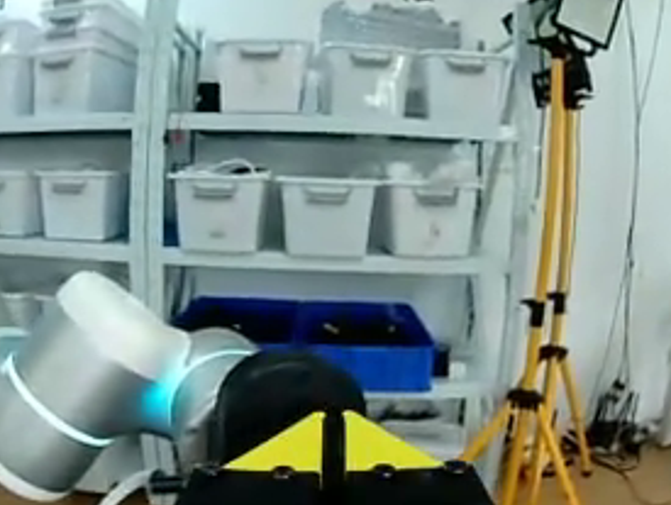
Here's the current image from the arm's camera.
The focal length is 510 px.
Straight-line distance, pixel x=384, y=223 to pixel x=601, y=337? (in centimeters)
139 cm
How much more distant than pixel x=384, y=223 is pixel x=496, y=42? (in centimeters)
44 cm
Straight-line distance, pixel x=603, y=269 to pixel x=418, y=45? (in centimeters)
132 cm
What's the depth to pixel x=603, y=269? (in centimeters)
218 cm
